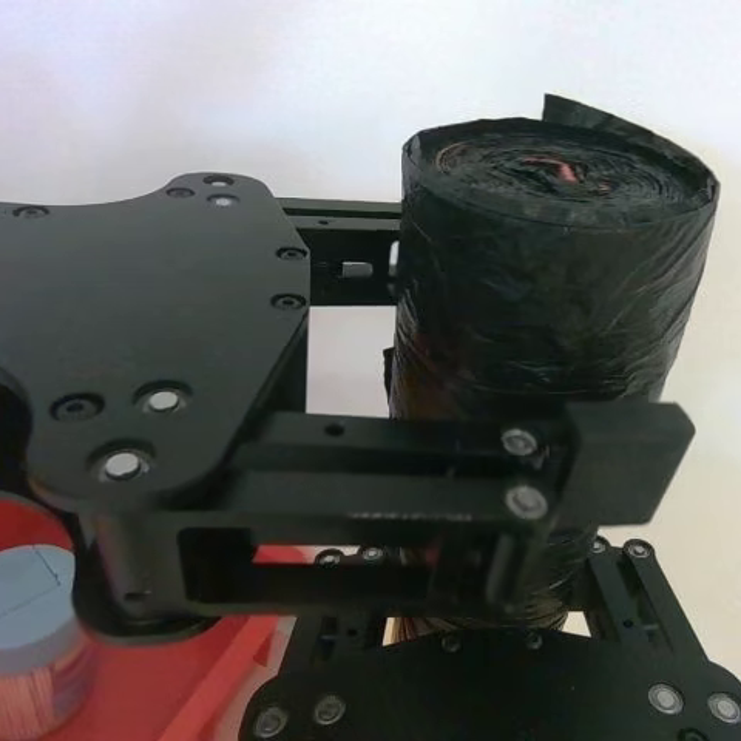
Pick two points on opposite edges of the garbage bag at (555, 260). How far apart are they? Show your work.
Actual span ≈ 5.0 cm
Endpoints: (401, 253), (703, 268)
Apparent span = sqrt((703 - 401)^2 + (268 - 253)^2) = 302 px
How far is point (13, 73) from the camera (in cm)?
26.3
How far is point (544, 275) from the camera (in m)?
0.088
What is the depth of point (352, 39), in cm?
21.6
